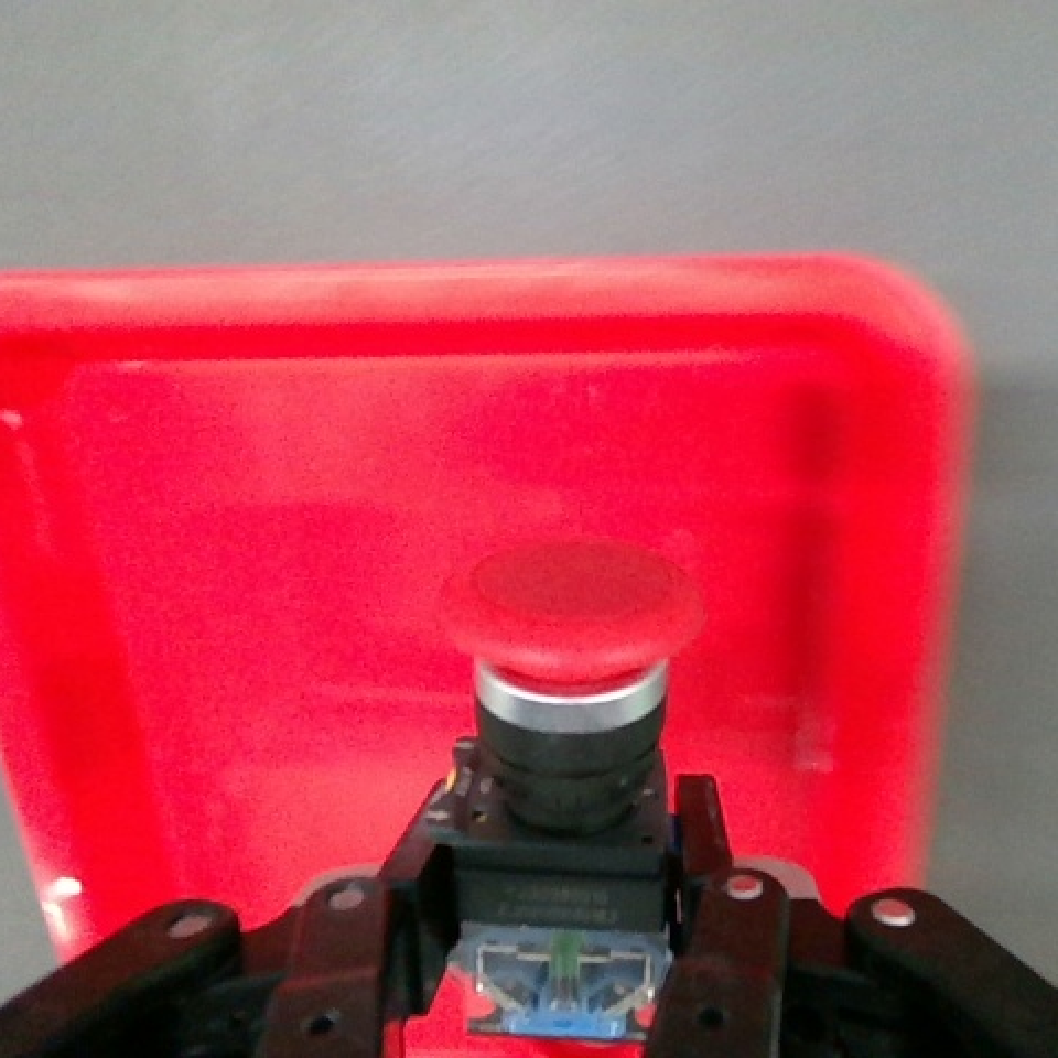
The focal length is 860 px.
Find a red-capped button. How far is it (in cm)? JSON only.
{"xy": [565, 611], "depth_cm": 12.8}
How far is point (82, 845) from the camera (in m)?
0.26
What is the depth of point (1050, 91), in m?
0.21
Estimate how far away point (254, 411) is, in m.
0.24
